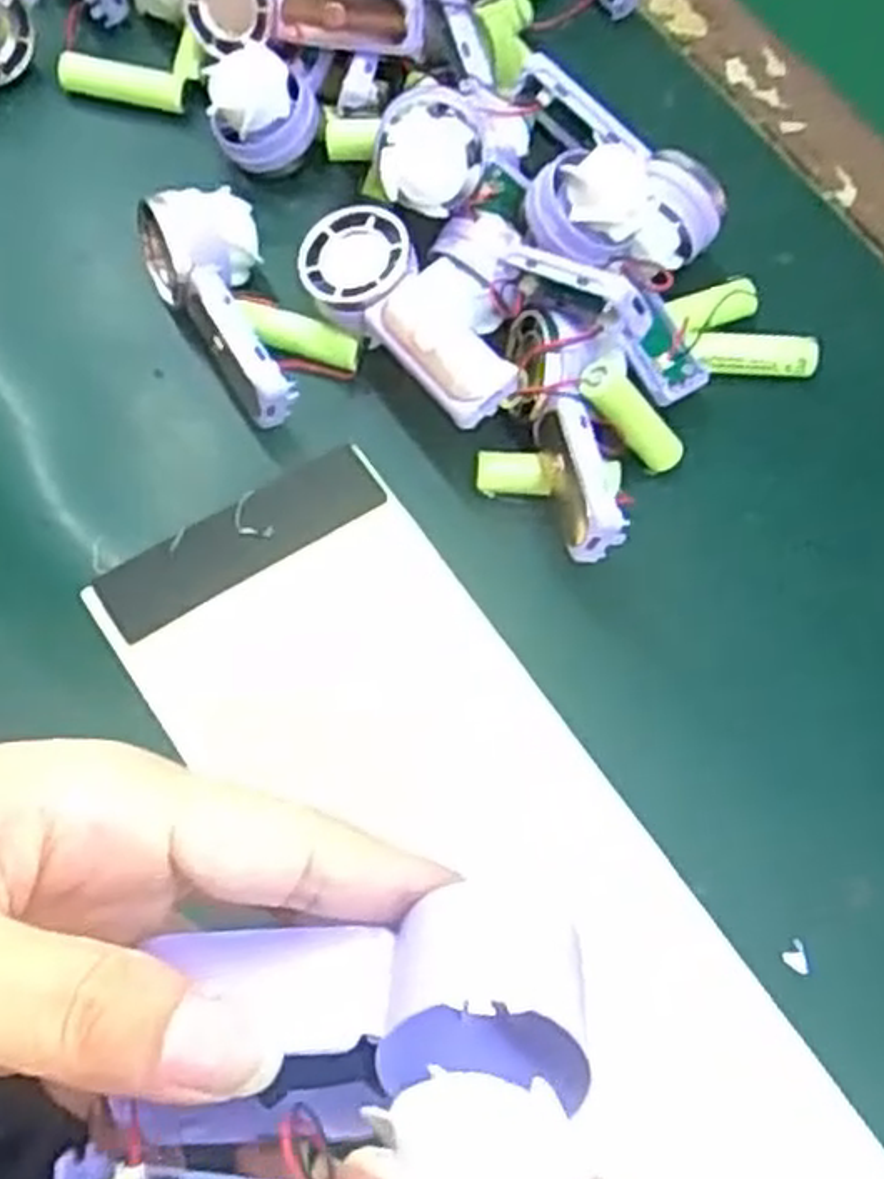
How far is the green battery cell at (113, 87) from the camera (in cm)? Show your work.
Edge pixels: (56, 69), (183, 96)
Real size ≈ 5.1 cm
Size in pixels = √((183 − 56)² + (96 − 69)²) = 130 px
Focal length ≈ 1120 px
Depth = focal length × real size ÷ size in pixels = 1120 × 5.1 ÷ 130 = 43.9 cm
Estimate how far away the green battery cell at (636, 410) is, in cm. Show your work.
Edge pixels: (593, 365), (670, 471)
Real size ≈ 4.5 cm
Size in pixels = √((670 − 593)² + (471 − 365)²) = 131 px
Depth = focal length × real size ÷ size in pixels = 1120 × 4.5 ÷ 131 = 38.5 cm
